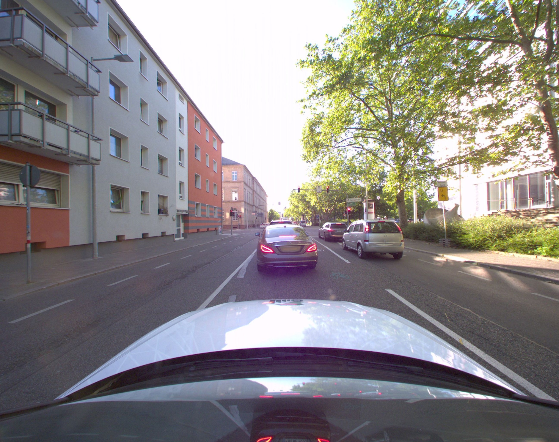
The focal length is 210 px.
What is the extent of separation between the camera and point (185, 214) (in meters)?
18.3

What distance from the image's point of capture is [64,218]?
8.03 metres

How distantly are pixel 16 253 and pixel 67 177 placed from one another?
3.10 metres

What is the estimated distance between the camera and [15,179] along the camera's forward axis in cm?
685

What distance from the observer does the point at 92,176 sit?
9225 millimetres

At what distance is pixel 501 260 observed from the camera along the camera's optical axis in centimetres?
731

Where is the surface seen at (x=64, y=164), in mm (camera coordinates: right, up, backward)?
(-8455, 2088, -8075)

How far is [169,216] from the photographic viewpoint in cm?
1531

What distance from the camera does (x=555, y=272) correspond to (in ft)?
18.8

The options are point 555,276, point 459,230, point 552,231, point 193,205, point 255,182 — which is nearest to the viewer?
point 555,276

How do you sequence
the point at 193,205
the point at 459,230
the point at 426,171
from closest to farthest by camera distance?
the point at 459,230 < the point at 426,171 < the point at 193,205

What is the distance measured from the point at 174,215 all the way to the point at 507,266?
59.4 ft

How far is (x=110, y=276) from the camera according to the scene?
6.45 meters

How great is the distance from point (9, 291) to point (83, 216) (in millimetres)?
4519

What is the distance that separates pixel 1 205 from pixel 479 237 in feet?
57.5

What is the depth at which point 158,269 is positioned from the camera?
7.25m

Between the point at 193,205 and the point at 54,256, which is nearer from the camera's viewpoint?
the point at 54,256

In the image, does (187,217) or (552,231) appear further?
(187,217)

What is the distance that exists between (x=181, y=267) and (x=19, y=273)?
15.6 feet

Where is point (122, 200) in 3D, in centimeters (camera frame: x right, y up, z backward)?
(-875, 104, -1138)

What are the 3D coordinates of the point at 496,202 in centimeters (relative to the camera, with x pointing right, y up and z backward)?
(2297, 182, -2255)

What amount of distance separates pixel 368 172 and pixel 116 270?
2032 cm

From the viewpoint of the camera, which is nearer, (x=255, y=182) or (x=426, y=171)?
(x=426, y=171)
